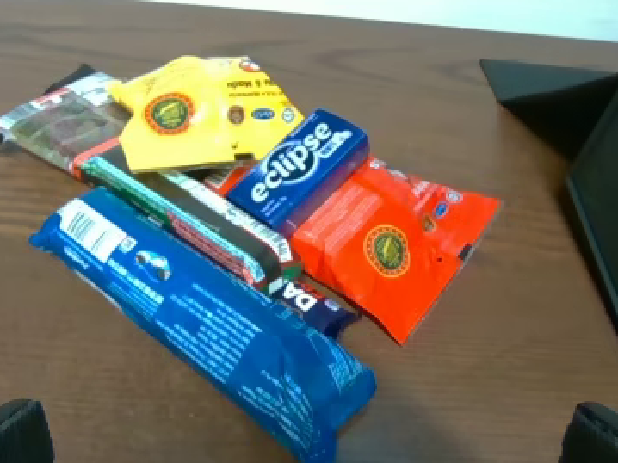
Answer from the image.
Is the spot at column 536, row 54 farther from the camera than the spot at column 315, row 326? Answer in JSON. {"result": true}
Depth reading at the spot at column 67, row 348 in mm? Answer in JSON. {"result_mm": 262}
Work out whether the spot at column 506, row 265 or the spot at column 152, row 329 is the more distant one. Answer in JSON. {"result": "spot at column 506, row 265"}
How far off is the spot at column 157, row 279 from whoever took this picture in mm? Answer in JSON. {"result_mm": 247}
How far off is the spot at column 494, row 83 from whoever took this picture in mm? Answer in JSON. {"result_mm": 505}
how far is the spot at column 157, row 279 from the spot at column 67, row 348 in real life
Measure in mm. Answer in JSON. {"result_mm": 60}
